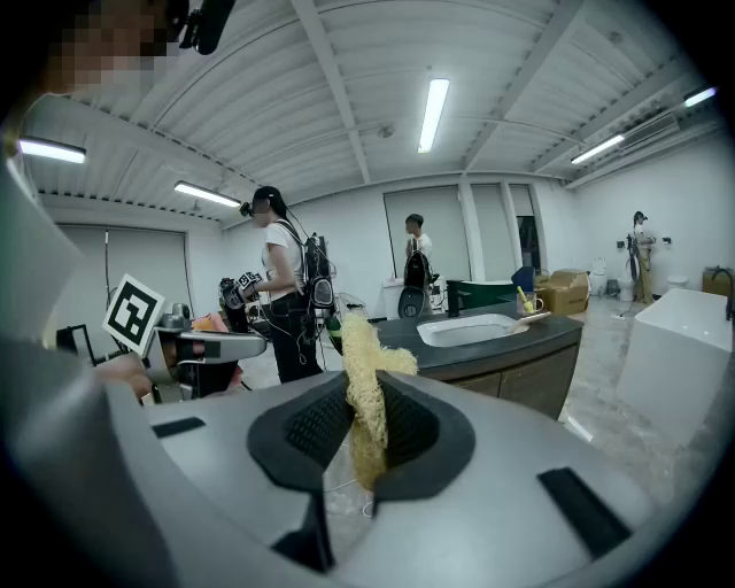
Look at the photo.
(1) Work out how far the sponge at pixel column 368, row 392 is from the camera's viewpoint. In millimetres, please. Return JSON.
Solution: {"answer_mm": 94}
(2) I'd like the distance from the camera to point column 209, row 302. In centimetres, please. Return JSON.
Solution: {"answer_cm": 316.3}
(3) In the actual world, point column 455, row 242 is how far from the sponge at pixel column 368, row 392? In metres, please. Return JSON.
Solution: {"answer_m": 3.810}
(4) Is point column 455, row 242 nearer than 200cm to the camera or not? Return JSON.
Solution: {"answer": false}
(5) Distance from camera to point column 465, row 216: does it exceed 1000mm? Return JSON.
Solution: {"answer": true}
